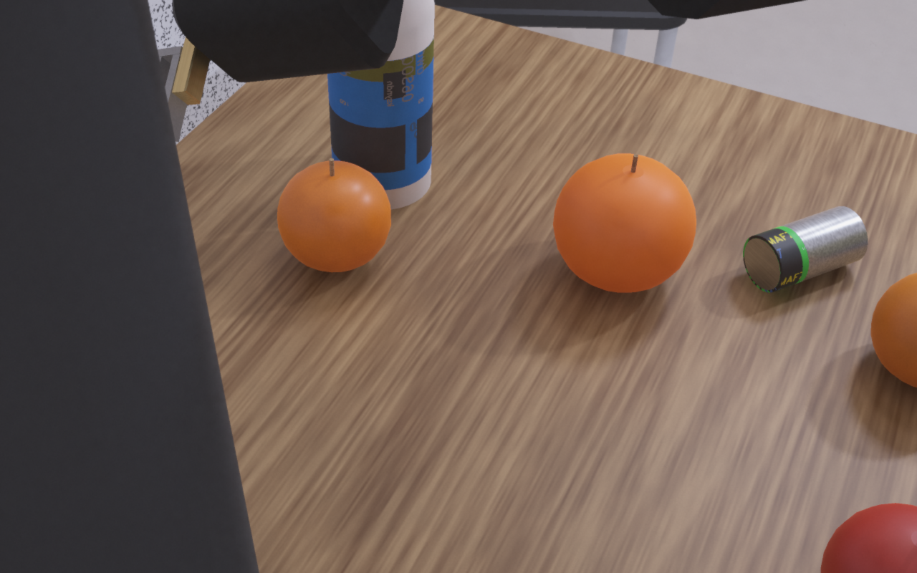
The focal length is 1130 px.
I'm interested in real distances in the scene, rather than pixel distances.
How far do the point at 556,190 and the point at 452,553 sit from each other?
0.879 ft

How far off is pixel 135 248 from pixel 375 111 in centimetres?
46.1

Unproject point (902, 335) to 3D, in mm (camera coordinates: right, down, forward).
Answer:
(217, 24, 551)

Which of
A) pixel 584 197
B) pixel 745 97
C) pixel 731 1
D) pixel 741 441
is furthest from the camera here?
pixel 745 97

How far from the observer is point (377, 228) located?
0.60 metres

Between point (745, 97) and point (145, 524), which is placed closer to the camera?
point (145, 524)

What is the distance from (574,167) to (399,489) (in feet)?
0.88

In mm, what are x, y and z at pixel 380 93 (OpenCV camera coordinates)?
(-43, -105, 614)

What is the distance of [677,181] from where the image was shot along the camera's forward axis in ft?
1.95

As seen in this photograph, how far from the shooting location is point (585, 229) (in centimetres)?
58.4

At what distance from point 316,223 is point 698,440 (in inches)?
8.78

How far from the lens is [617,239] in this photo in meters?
0.58

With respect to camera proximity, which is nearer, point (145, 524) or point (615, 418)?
point (145, 524)

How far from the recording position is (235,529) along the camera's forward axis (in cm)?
21.1

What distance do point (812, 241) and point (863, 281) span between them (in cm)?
4.9

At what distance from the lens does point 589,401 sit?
56.6cm

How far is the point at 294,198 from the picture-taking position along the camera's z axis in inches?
23.50

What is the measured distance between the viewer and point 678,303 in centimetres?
62.0

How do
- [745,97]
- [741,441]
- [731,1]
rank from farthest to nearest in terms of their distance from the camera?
1. [745,97]
2. [741,441]
3. [731,1]

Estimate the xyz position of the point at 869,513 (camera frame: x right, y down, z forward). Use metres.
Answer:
(0.168, 0.093, 0.462)

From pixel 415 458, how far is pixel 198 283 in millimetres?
351

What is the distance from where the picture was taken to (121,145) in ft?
0.54
